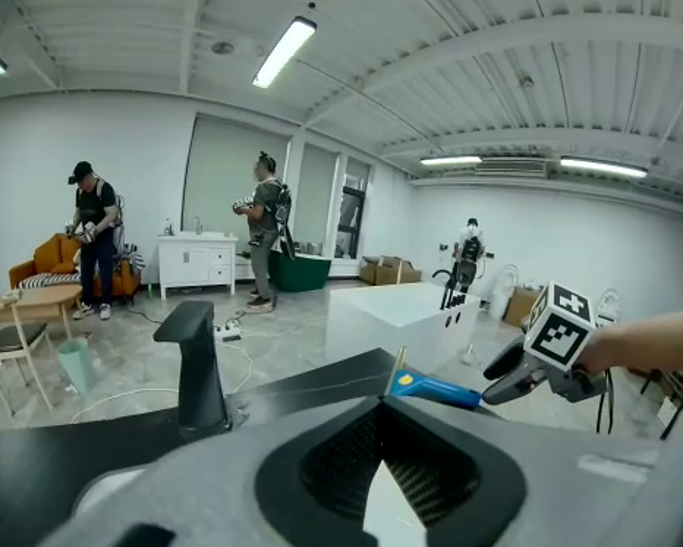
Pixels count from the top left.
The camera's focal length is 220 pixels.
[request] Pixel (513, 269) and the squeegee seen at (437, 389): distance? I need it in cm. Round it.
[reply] Just about 433 cm.
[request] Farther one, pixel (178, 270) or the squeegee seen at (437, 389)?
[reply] Pixel (178, 270), by depth.
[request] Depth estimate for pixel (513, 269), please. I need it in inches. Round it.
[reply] Maybe 135 in.
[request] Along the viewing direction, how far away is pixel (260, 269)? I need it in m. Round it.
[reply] About 2.65 m.
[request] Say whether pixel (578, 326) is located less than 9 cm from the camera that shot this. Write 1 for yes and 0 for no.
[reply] 0
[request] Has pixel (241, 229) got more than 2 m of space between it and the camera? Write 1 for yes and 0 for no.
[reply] 1
